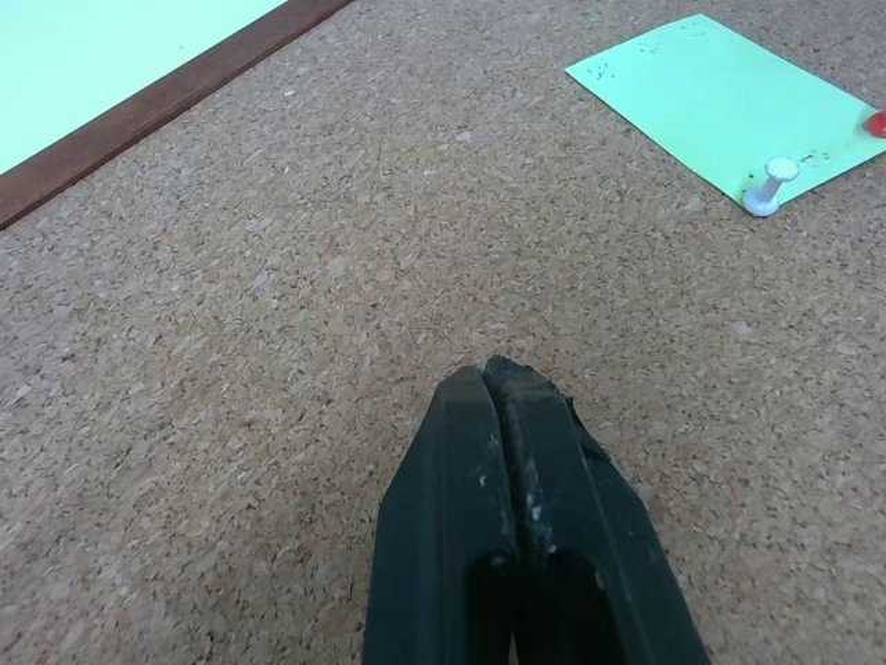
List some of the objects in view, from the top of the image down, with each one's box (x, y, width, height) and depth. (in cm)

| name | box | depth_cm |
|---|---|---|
| green paper | [566, 14, 320, 188] | 15.1 |
| white push pin | [743, 157, 57, 61] | 12.5 |

